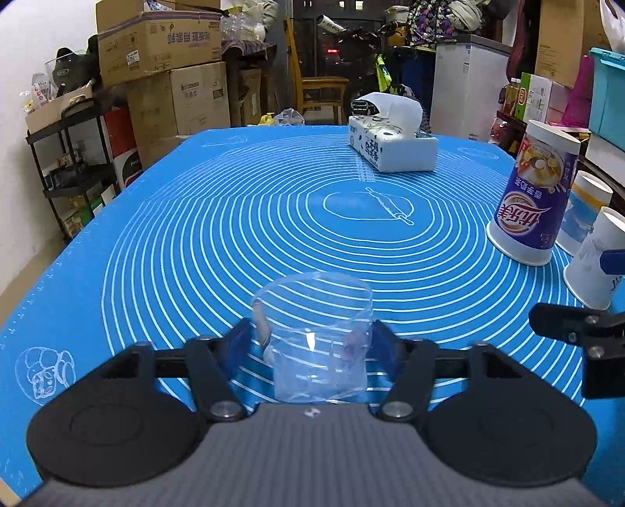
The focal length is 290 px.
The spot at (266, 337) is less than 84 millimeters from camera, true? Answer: no
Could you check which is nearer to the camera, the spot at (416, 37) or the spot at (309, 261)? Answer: the spot at (309, 261)
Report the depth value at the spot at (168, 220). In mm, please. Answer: 281 millimeters
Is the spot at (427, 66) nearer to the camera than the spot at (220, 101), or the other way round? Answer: the spot at (220, 101)
